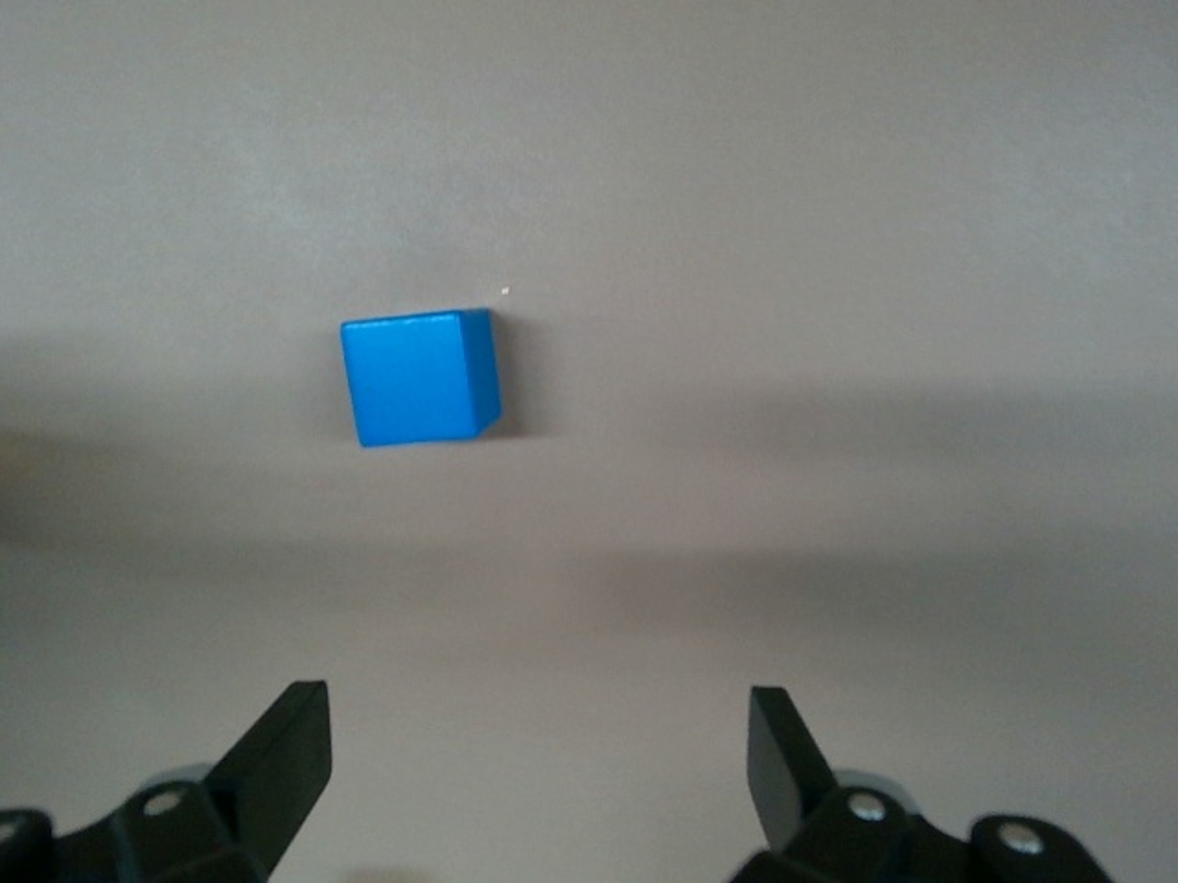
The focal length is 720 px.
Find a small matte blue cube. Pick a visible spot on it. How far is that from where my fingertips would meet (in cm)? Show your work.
Where the fingertips would meet: at (546, 703), depth ~ 16.4 cm
Small matte blue cube: at (424, 376), depth ~ 27.4 cm
Ahead = object depth - fingertip depth = 27.4 - 16.4 = 11.0 cm
Right of the fingertips ~ -5.4 cm
Down from the fingertips ~ -8.6 cm
Distance = sqrt(ahead**2 + right**2 + down**2) = sqrt(11.0**2 + (-5.4)**2 + (-8.6)**2) = 15.0 cm
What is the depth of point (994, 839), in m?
0.096
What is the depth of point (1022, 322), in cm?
29.9
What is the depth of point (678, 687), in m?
0.348
